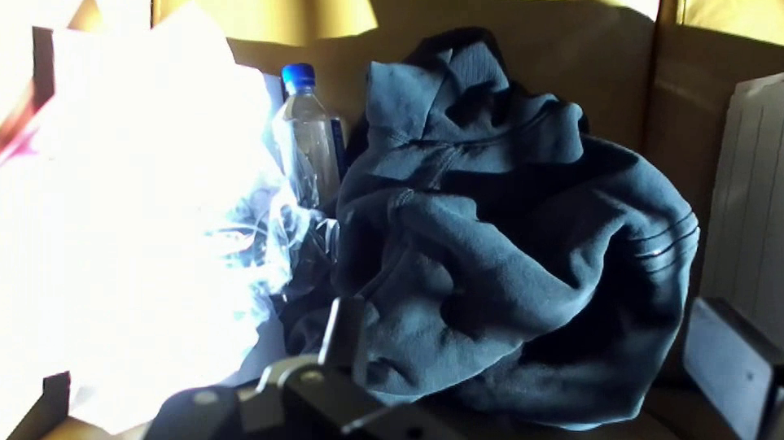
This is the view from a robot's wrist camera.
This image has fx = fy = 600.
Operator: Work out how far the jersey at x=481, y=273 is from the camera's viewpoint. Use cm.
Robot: 47.8 centimeters
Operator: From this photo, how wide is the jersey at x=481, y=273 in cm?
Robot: 31.2 centimeters
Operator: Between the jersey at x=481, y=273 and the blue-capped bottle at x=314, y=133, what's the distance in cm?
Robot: 25.1 centimeters
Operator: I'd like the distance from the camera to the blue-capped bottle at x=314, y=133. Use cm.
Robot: 61.2 centimeters
